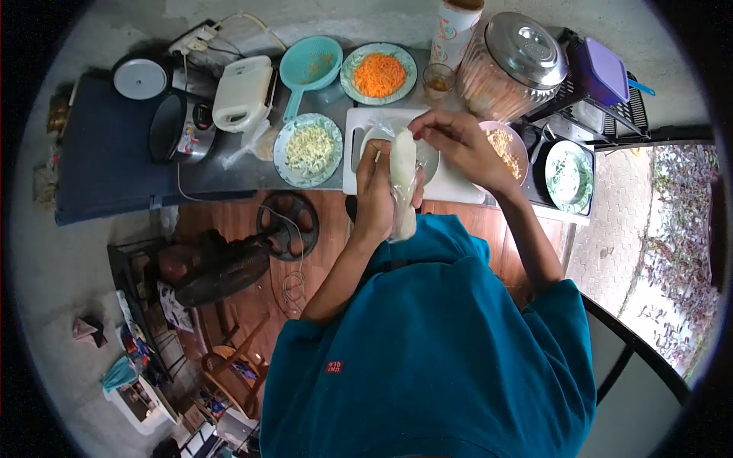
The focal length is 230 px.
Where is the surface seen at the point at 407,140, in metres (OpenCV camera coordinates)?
(0.038, -0.093, 0.219)

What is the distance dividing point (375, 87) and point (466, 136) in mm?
456

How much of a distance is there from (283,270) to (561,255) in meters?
2.09

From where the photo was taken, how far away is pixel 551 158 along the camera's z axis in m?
0.50

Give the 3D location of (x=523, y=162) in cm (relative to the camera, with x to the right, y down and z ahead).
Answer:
(42.4, -19.2, 51.6)

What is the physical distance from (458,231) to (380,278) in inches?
8.60

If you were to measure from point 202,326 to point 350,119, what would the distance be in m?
1.79

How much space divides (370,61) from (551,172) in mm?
614

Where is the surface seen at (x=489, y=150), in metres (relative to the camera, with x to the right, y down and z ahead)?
(0.134, -0.091, 0.223)

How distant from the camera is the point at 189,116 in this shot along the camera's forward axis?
19.63 inches

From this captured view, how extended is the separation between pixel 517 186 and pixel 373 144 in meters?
0.18

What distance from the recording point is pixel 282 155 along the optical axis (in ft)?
2.10

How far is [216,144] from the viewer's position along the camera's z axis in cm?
69.2

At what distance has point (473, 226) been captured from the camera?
4.358 ft

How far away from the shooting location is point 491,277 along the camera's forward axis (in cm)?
30.9

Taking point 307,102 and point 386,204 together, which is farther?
point 307,102

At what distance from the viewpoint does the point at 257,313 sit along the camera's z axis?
1.67m

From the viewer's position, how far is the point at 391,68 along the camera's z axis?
1.792ft

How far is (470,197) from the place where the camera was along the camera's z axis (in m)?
0.66
